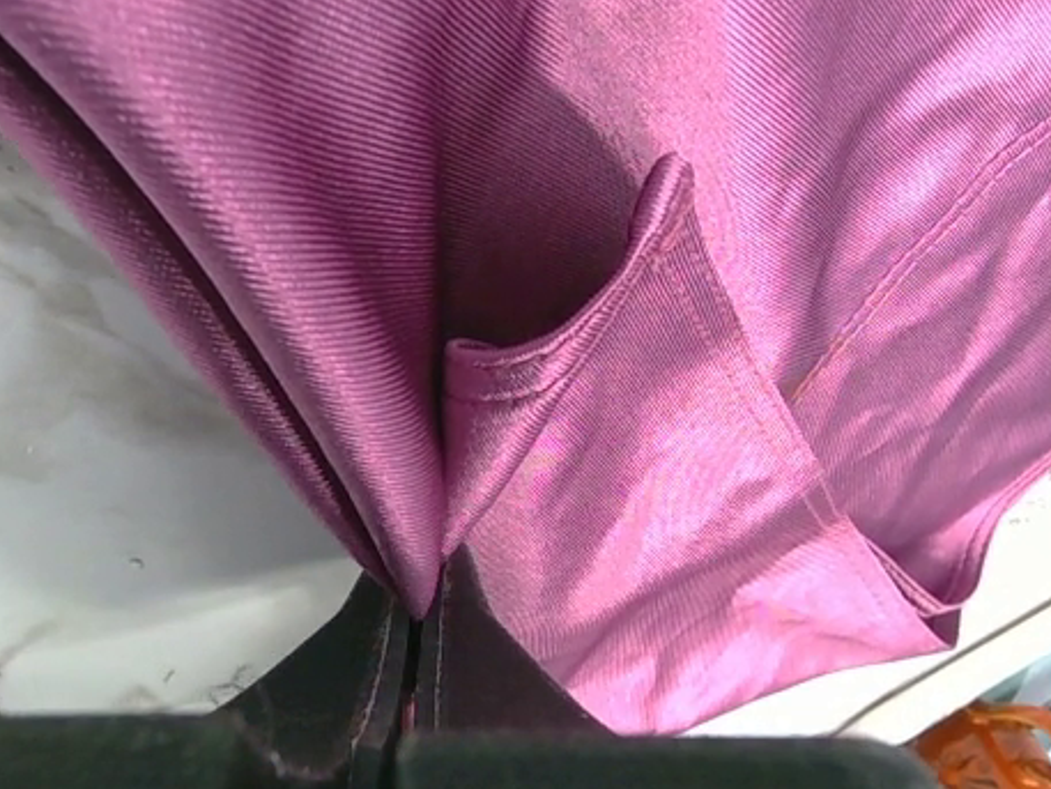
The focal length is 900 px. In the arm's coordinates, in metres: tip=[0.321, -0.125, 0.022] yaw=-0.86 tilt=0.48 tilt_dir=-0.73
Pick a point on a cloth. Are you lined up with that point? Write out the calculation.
Cloth: pixel (672, 249)
Where the gripper would land: (409, 529)
Gap right in the image ≈ 0.042 m
Gap up in the image ≈ 0.046 m
Image right, in the arm's axes = (cos(yaw), sin(yaw)) = (cos(-0.86), sin(-0.86)) = (0.652, -0.758)
Image up, in the arm's axes = (-sin(yaw), cos(yaw)) = (0.758, 0.652)
Move = gap right × image right + gap up × image up = 0.042 × (0.652, -0.758) + 0.046 × (0.758, 0.652) = (0.062, -0.002) m
Goal = tip + move = (0.321, -0.125) + (0.062, -0.002) = (0.383, -0.127) m
Length of the move = √(0.062² + (-0.002)²) = 0.062 m
Lined up (within 0.02 m)? 0.062 ≥ 0.02, so no
